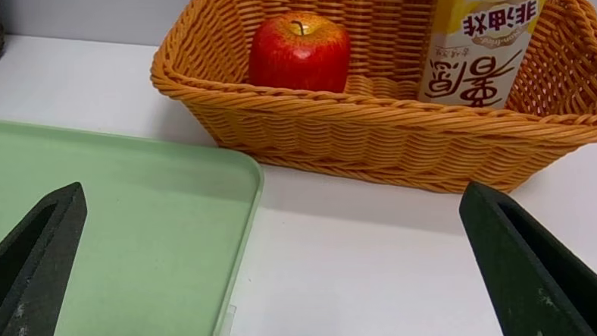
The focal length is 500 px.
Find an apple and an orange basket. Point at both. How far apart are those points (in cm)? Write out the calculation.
Apple: pixel (301, 42), depth ≈ 35.9 cm
Orange basket: pixel (361, 133), depth ≈ 32.8 cm
Difference in the image plane ≈ 8.0 cm
Depth difference = 35.9 - 32.8 = 3.1 cm
Distance = sqrt(difference in the image plane^2 + depth difference^2) = sqrt(8.0^2 + 3.1^2) = 8.6 cm
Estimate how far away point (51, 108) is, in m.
0.469
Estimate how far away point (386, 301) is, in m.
0.312
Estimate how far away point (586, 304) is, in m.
0.089
